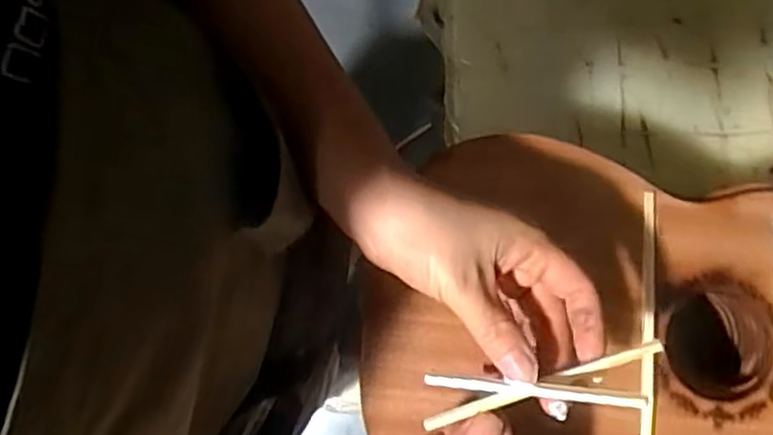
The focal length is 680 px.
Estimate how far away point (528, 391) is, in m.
0.328
